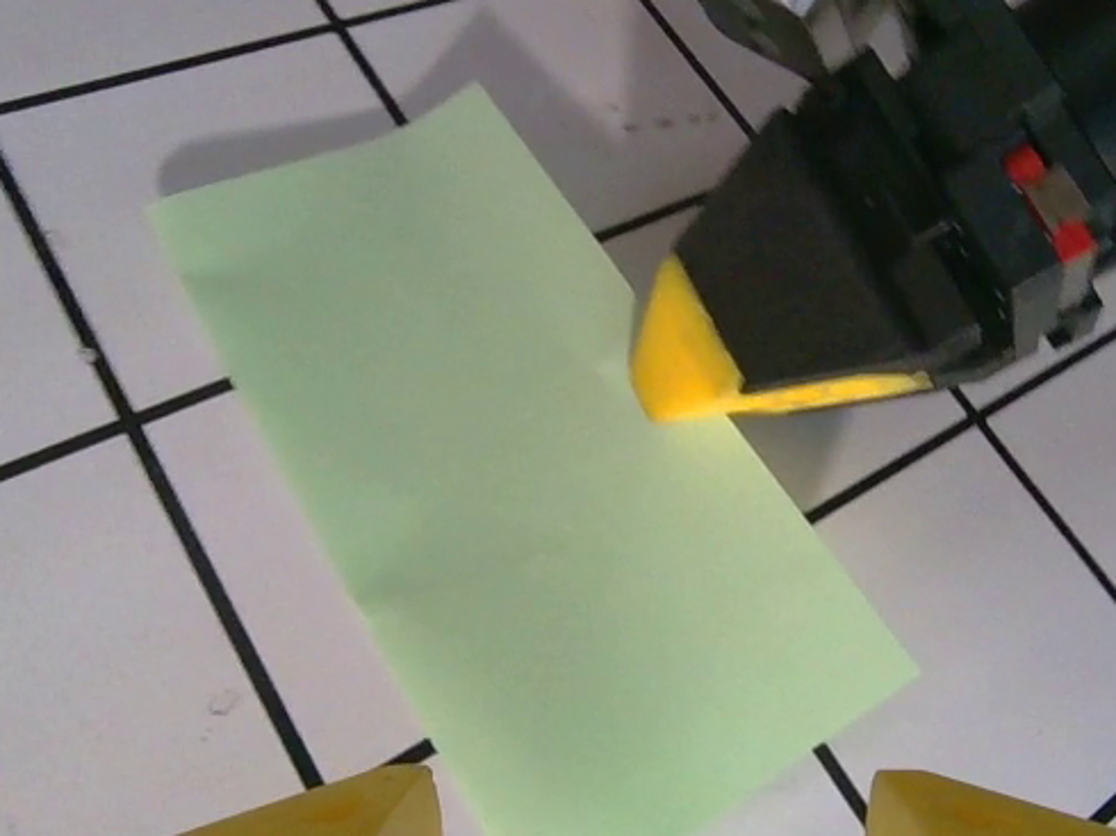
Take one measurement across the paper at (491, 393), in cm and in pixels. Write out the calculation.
True size ~ 20.0 cm
Edges: (351, 151), (730, 805)
Size in the image = sqrt((730 - 351)**2 + (805 - 151)**2) = 756 px
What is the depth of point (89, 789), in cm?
17.6
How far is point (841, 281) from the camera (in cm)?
17.7
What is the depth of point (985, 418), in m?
0.262
